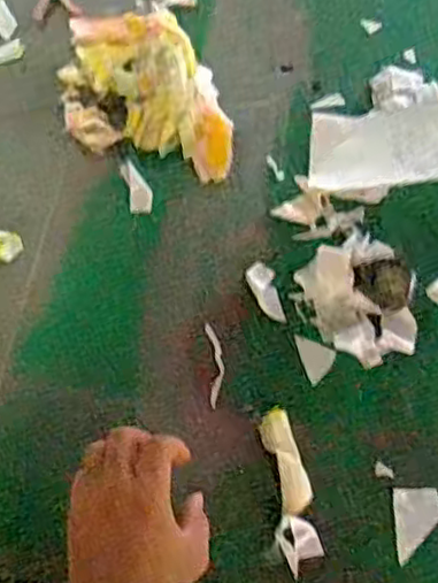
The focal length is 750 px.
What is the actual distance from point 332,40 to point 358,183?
219 millimetres

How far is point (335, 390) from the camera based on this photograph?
0.677 metres

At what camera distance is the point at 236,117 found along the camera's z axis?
0.846 m

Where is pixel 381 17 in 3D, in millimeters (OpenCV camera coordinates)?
(184, -307, 925)

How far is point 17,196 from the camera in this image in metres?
0.780

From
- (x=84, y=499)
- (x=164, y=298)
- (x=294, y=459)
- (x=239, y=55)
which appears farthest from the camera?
(x=239, y=55)

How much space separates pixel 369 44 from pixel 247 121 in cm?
18.1

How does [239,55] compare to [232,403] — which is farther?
[239,55]

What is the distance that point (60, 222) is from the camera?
2.505 ft

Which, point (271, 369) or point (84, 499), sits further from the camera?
point (271, 369)

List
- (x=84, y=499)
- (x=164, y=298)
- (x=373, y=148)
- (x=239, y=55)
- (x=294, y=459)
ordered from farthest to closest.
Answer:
(x=239, y=55), (x=373, y=148), (x=164, y=298), (x=294, y=459), (x=84, y=499)

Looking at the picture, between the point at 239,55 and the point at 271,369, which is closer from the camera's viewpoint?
the point at 271,369

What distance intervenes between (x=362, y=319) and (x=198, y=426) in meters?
0.184

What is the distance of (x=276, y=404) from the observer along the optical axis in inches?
26.05

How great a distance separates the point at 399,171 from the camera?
78.3 cm

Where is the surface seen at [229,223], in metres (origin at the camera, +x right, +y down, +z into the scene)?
(0.010, -0.065, 0.774)

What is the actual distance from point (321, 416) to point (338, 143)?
0.305m

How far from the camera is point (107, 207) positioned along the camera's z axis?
2.544 ft

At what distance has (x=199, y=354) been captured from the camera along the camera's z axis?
69.7cm

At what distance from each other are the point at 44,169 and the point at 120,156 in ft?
0.263

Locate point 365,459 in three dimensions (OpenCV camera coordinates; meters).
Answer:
(0.127, 0.147, 0.645)

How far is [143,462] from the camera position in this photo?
1.693 ft

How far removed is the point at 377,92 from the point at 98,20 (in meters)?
0.321
